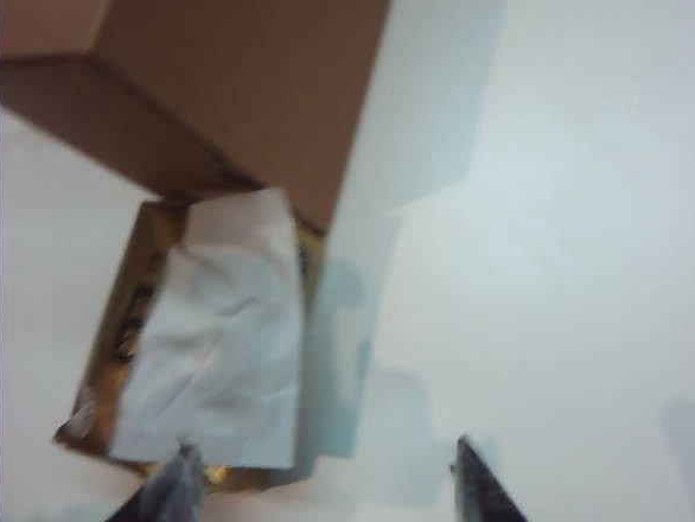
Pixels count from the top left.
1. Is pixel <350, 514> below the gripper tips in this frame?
yes
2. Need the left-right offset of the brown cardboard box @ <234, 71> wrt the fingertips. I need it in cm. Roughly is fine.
6 to the left
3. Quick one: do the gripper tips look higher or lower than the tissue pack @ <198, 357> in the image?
lower
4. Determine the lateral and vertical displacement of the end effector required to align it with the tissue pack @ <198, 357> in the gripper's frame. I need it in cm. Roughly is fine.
8 to the left, 10 down
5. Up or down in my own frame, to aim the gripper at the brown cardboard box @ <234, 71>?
up
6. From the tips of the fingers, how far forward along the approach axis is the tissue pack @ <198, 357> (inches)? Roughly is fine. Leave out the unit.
5
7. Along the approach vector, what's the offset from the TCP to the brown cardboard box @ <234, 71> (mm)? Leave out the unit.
170
